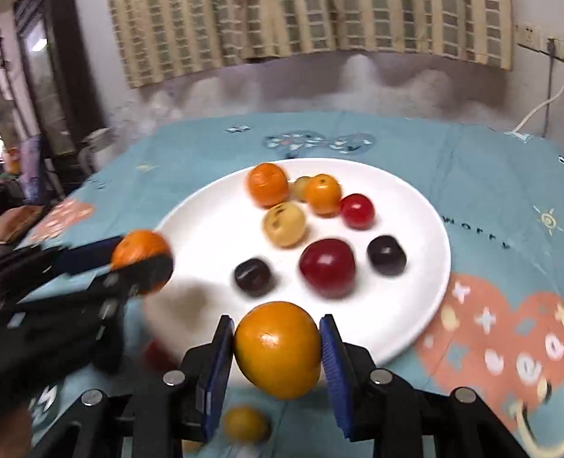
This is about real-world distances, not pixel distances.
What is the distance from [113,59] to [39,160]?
84.5 cm

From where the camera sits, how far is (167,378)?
0.232 ft

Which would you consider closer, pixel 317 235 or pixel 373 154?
pixel 317 235

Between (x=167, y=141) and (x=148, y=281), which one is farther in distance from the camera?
(x=167, y=141)

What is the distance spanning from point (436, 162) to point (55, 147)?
76.56 inches

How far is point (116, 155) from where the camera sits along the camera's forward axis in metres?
0.912

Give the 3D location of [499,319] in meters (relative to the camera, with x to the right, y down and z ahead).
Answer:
(0.159, 0.062, 0.157)

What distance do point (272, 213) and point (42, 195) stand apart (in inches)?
75.54

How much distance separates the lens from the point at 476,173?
0.300 metres

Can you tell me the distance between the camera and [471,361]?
0.143m

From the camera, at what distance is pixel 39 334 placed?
0.229 ft

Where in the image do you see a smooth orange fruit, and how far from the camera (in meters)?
[278,349], 0.099 meters

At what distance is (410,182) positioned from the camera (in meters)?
0.304

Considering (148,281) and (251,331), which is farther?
(148,281)

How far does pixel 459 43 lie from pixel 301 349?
82.3 cm

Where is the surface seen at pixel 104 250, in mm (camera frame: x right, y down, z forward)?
(-119, 12, 166)

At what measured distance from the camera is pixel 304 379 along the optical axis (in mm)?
100

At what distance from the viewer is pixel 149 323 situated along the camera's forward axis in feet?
0.575
